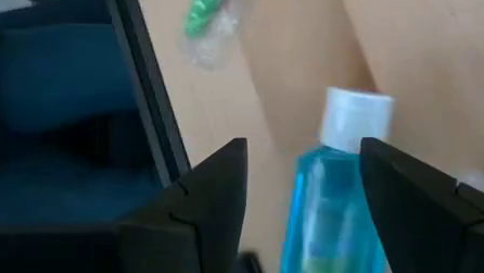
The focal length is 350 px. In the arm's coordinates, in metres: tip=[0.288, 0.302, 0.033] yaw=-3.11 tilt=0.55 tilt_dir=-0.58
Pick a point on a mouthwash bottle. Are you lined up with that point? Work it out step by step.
Mouthwash bottle: at (334, 187)
Spot straight below the gripper: (320, 141)
Error right in the image: about 0.005 m
Error up in the image: about -0.016 m
Image right, in the arm's axes = (cos(yaw), sin(yaw)) = (cos(-3.11), sin(-3.11)) = (-1.000, -0.032)
Image up, in the arm's axes = (-sin(yaw), cos(yaw)) = (0.032, -1.000)
Move = error right * image right + error up * image up = 0.005 * (-1.000, -0.032) + (-0.016) * (0.032, -1.000) = (-0.006, 0.016) m
New position = tip + move = (0.288, 0.302) + (-0.006, 0.016) = (0.282, 0.318) m
Length of the move = sqrt((-0.006)^2 + 0.016^2) = 0.017 m
Lined up (within 0.02 m)? 0.017 < 0.02, so yes
